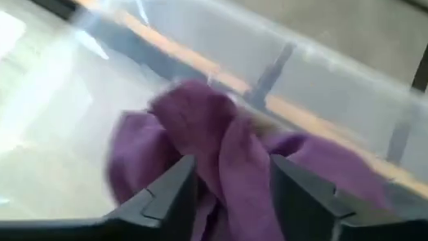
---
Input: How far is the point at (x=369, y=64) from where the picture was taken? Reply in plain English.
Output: 4.3 feet.
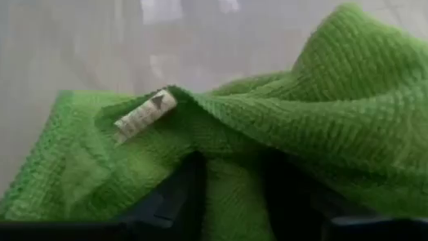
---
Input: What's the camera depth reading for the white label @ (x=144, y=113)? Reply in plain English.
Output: Roughly 0.3 feet.
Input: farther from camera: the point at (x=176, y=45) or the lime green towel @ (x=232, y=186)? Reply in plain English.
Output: That's the point at (x=176, y=45).
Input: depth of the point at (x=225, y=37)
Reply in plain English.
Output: Estimated at 0.4 feet.
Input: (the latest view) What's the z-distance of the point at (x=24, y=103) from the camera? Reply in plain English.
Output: About 0.4 feet from the camera.
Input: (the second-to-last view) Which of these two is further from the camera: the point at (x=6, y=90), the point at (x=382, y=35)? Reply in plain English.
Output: The point at (x=382, y=35) is the more distant one.
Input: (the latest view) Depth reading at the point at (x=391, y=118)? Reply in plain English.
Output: Its depth is about 0.2 feet.
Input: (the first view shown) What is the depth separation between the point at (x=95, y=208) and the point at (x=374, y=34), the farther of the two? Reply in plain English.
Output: By about 3.7 feet.
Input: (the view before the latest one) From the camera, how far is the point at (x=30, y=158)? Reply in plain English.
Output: 0.8 feet.
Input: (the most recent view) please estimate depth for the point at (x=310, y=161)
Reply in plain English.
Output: Looks like 0.3 feet.
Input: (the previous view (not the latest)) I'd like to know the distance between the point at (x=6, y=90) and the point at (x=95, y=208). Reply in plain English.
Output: I get 0.5 feet.
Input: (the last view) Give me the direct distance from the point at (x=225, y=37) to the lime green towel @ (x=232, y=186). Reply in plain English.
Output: 0.2 feet or so.
